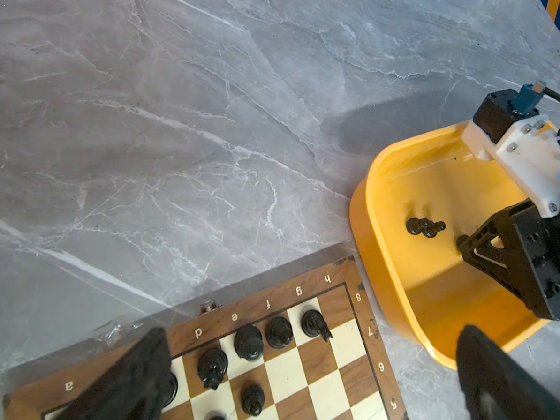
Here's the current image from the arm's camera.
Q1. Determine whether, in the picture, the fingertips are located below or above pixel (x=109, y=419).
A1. above

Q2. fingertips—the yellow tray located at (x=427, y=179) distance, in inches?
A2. 10.7 in

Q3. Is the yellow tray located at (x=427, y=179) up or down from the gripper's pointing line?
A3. down

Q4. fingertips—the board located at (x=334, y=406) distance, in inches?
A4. 7.1 in

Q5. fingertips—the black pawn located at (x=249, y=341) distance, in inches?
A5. 5.8 in

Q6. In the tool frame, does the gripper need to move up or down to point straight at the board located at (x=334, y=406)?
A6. down

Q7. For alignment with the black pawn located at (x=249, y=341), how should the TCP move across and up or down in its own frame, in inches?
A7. left: 1.7 in, then down: 4.4 in

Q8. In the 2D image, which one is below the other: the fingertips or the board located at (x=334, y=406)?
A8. the board located at (x=334, y=406)

